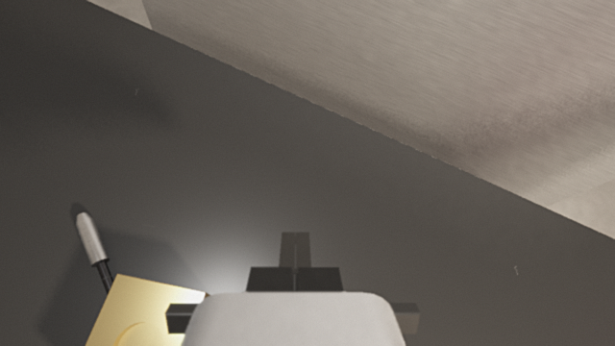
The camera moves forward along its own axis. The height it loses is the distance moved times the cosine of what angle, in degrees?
27 degrees

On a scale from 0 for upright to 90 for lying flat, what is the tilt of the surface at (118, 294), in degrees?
90 degrees

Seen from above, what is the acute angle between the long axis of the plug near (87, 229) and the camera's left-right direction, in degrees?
57 degrees

